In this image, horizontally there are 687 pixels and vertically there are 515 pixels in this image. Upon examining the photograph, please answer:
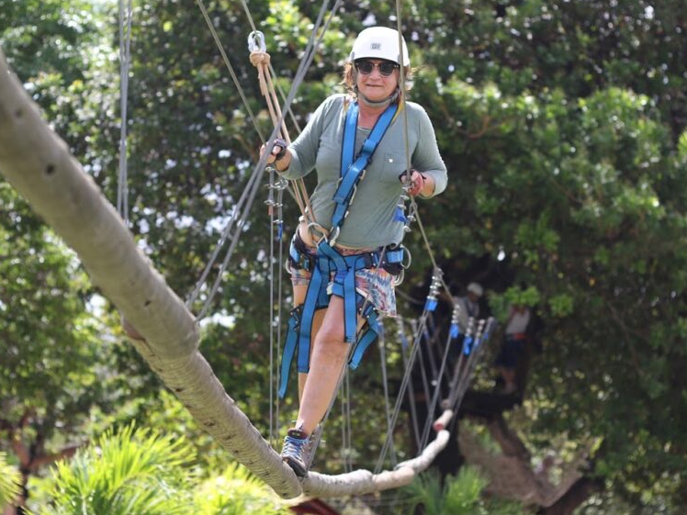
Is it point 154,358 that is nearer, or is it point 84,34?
point 154,358

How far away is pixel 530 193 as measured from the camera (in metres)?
18.8

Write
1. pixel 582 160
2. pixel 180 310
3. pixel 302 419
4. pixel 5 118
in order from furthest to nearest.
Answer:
1. pixel 582 160
2. pixel 302 419
3. pixel 180 310
4. pixel 5 118

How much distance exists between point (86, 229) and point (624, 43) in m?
17.1

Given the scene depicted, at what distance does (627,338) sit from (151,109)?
4.43 meters

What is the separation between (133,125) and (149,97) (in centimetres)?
44

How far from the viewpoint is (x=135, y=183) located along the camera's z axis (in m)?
21.5

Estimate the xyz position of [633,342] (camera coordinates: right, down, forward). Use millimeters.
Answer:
(2465, 727, 21678)

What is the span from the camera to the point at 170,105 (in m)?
21.5

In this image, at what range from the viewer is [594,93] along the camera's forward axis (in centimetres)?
1994

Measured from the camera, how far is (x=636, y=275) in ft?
69.3

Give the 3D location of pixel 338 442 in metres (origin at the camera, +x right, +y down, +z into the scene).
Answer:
(-0.05, 2.01, 27.67)

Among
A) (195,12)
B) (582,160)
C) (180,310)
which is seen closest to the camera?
(180,310)

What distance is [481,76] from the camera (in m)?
19.7

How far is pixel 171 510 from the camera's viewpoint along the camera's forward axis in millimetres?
11849

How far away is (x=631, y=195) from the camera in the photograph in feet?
58.4

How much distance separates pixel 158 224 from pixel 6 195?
3.24 metres

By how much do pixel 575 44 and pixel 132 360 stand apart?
20.4 feet

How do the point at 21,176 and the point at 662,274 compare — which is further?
the point at 662,274

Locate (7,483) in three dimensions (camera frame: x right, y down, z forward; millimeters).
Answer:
(-1949, 1312, 14796)

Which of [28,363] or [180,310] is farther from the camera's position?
[28,363]

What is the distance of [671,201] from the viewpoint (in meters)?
18.8

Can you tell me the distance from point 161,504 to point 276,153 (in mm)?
4312
